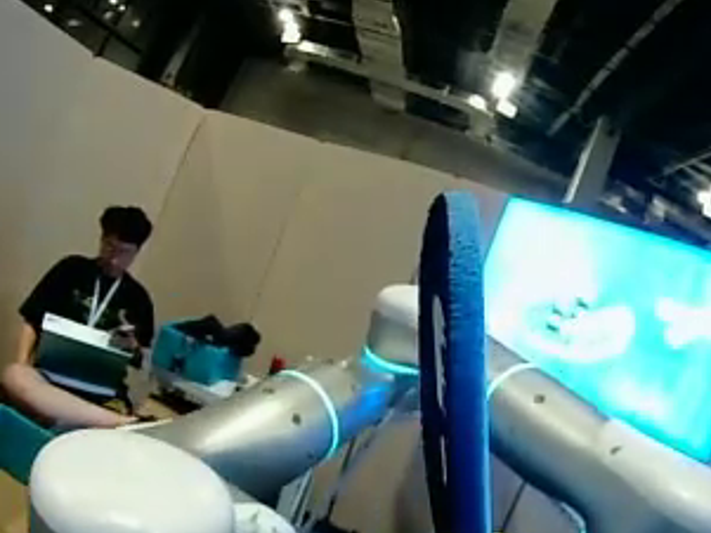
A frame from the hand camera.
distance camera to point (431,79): 23.0 ft.
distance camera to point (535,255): 5.7 ft.
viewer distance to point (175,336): 6.2 ft.
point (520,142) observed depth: 23.4 ft.
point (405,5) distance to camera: 18.2 ft.
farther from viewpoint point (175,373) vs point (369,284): Point (369,284).
